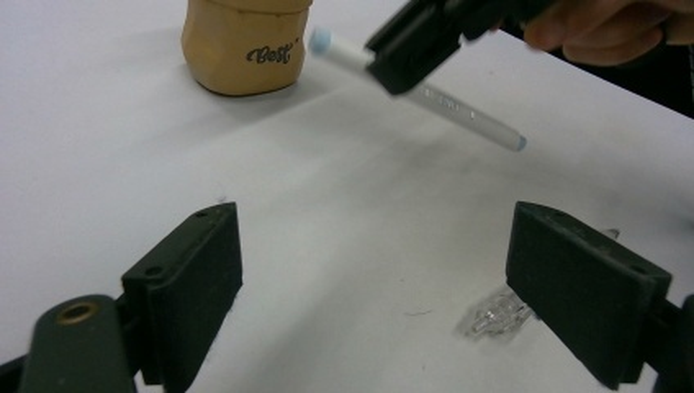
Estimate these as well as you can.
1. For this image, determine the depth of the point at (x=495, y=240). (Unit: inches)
8.1 inches from the camera.
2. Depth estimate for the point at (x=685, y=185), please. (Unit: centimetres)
Close to 31.0 centimetres.
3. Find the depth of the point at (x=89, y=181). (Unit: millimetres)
Roughly 171 millimetres from the viewpoint.
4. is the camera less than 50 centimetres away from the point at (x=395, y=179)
yes
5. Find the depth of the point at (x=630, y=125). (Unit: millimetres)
Maybe 375 millimetres.
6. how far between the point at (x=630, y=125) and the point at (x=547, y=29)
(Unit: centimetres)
Roughly 30.0 centimetres in a straight line.
